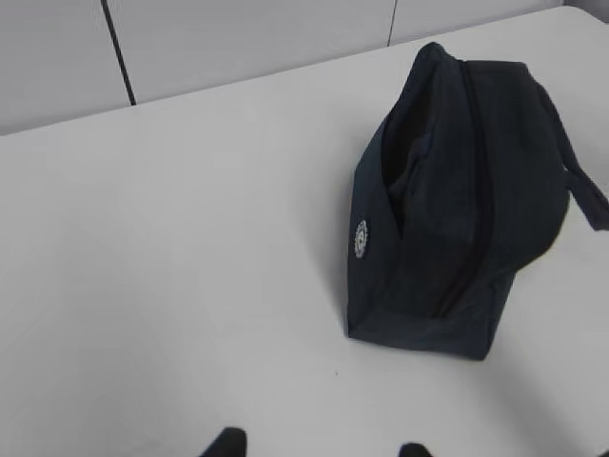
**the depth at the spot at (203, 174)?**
Estimated at 427mm.

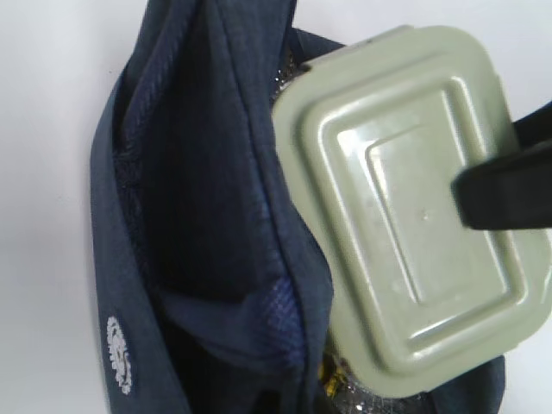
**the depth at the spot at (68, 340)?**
Estimated at 226mm.

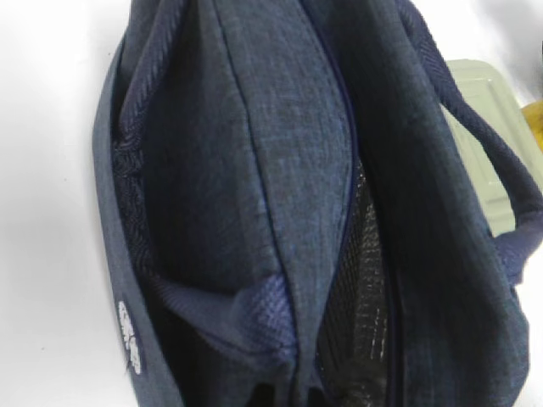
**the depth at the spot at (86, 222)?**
Estimated at 237mm.

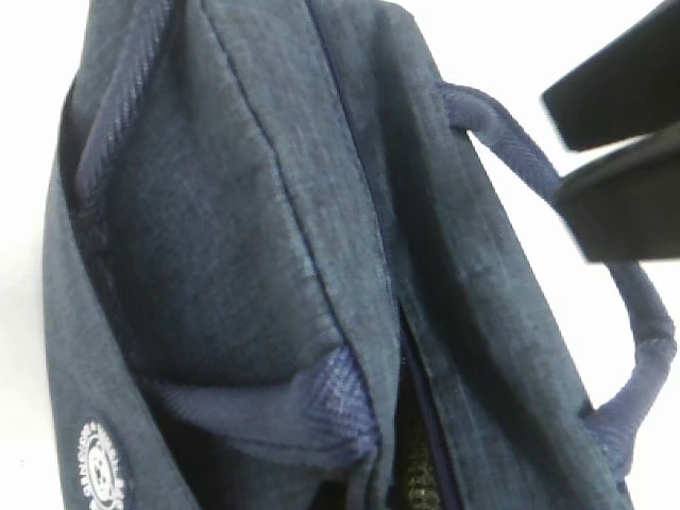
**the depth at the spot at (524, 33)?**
Estimated at 310mm.

